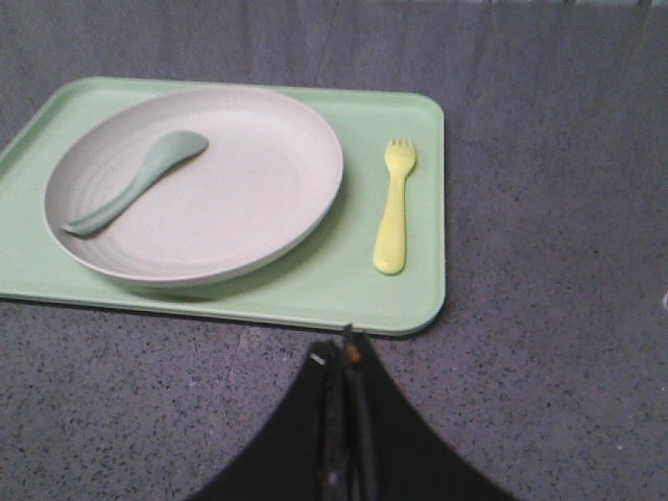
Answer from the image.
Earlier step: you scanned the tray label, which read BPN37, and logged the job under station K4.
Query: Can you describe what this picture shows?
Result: A pale green tray holding a light pink plate with a grey-green spoon on it and a yellow fork beside it sits on a dark speckled surface, with dark gripper fingers in view at the bottom.
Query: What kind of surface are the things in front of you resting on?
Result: They are on a dark grey speckled surface.
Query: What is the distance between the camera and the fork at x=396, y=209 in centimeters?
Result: 39.3 centimeters
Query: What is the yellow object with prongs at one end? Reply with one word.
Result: Fork
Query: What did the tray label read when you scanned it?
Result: The tray label read BPN37.
